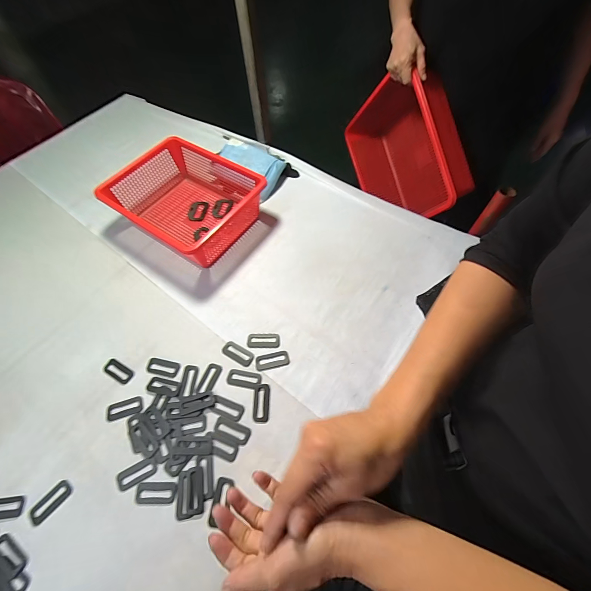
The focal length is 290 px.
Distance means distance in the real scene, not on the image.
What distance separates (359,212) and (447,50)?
503 mm

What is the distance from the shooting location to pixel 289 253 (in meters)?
0.658

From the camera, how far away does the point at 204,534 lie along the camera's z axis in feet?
1.330

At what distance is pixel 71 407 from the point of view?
1.662 ft

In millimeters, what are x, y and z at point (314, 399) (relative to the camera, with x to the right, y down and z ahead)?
(31, 174, 491)

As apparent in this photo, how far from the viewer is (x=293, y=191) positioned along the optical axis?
2.488 ft

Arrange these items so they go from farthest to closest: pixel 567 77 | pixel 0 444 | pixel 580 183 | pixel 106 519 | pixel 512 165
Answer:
pixel 512 165
pixel 567 77
pixel 0 444
pixel 106 519
pixel 580 183

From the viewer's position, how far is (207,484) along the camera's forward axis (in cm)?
43.7

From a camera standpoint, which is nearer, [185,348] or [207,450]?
[207,450]

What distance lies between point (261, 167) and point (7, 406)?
687 mm

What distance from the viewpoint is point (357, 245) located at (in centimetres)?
65.9

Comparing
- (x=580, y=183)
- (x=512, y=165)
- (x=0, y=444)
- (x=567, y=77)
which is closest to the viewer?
(x=580, y=183)

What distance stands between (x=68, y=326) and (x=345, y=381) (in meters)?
0.551

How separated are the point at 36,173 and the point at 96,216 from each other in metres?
0.272

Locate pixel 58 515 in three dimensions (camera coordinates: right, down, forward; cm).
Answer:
(-34.6, 32.3, 43.0)

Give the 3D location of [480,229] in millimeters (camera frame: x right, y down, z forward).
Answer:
(413, -147, 656)

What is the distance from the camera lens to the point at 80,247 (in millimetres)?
684

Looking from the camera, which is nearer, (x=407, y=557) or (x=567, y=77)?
(x=407, y=557)

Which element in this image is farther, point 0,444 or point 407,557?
point 0,444

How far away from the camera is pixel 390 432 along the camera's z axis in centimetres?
22.2

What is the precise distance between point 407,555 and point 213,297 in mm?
499

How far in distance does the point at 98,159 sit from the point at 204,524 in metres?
0.949

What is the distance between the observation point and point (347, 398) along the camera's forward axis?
0.488 metres
